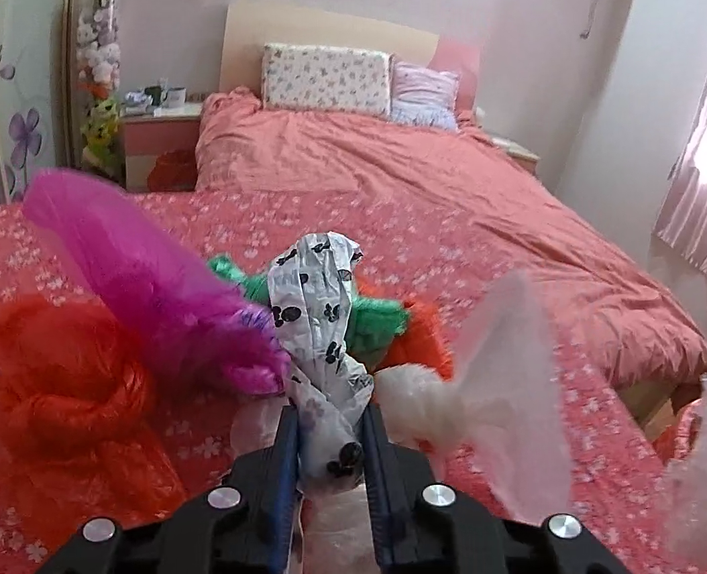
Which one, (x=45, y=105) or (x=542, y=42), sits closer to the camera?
(x=45, y=105)

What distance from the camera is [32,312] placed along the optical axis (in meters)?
0.15

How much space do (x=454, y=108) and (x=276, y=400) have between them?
97.23 inches

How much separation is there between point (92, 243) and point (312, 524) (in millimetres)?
146

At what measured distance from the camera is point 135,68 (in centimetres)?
178.7

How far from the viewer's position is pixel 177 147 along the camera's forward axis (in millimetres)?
1784

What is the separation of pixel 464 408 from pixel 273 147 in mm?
1366

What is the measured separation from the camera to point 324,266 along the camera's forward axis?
15.2 cm

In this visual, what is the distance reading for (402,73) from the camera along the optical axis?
6.798 ft

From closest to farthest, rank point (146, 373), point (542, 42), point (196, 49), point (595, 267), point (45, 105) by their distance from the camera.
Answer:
point (146, 373)
point (595, 267)
point (45, 105)
point (196, 49)
point (542, 42)

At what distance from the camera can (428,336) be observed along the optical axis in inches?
9.55

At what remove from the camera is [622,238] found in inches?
96.24

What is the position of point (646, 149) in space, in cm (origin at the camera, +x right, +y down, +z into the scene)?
(199.2, -97.0, 218.5)

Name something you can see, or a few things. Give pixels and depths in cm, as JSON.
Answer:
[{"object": "spotted bag", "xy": [321, 342], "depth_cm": 12.9}]

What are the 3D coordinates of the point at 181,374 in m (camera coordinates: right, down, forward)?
(-0.080, 0.040, 0.178)

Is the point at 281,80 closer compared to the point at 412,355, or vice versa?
the point at 412,355

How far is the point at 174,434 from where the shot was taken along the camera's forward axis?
184mm

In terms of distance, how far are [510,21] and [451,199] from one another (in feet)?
6.03
